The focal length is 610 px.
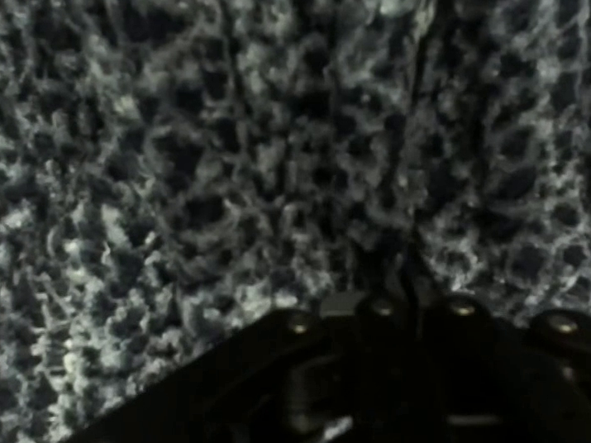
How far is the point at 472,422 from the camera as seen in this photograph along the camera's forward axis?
9.7 cm

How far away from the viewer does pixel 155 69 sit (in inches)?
5.46

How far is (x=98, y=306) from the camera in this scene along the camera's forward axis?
0.593ft

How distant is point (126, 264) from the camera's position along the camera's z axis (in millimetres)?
177

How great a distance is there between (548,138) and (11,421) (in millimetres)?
177

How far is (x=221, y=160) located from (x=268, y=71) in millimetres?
25

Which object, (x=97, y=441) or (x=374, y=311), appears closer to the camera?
(x=97, y=441)

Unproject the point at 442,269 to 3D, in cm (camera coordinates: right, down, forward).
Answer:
(4.1, 1.4, 17.3)

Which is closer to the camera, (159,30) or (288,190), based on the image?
(159,30)

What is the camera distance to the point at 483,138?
15.7 centimetres

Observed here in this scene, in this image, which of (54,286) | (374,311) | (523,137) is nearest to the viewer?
(374,311)

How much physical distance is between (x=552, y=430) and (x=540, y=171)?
89 mm

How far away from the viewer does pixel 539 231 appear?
0.164 metres

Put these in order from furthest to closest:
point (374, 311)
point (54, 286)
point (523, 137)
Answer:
point (54, 286)
point (523, 137)
point (374, 311)

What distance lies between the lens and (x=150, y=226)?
0.575 ft

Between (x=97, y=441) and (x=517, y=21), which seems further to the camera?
(x=517, y=21)

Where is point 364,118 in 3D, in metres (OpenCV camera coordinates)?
(0.017, -0.025, 0.149)

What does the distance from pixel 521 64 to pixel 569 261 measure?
57 mm

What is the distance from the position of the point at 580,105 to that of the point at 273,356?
0.339 ft

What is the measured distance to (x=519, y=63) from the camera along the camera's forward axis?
14.6cm

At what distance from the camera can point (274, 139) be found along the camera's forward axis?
0.151 meters

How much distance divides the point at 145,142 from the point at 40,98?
0.170 feet

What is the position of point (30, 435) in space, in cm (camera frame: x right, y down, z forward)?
(-8.3, 6.7, 18.8)
